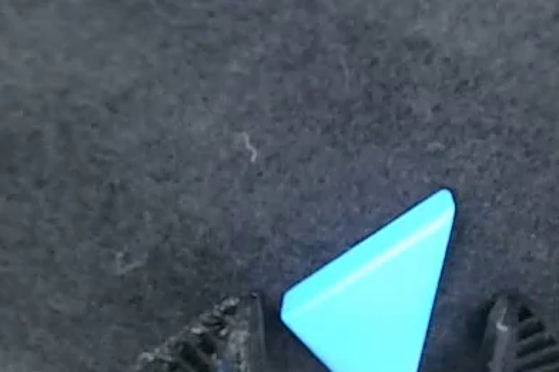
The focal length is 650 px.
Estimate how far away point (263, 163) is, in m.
0.11
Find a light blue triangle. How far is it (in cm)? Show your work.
Position in the image: (374, 304)
Endpoints: (297, 283), (430, 315)
Size in the image = √((430 − 297)² + (315 − 283)²) = 137 px
Physical size ≈ 2.6 cm
Depth = focal length × physical size ÷ size in the image = 650 × 2.6 ÷ 137 = 12.3 cm
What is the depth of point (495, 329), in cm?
11.2
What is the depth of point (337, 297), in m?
0.12
